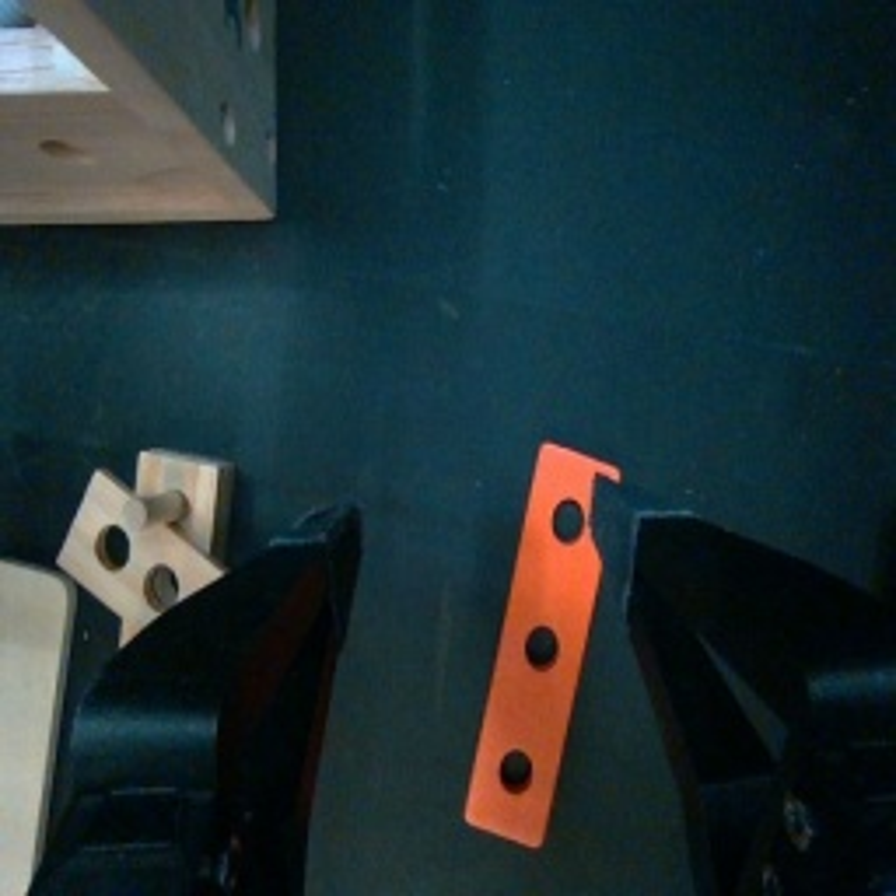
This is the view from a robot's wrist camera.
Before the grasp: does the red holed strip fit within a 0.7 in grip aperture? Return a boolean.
False

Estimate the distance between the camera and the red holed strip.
7.8 in

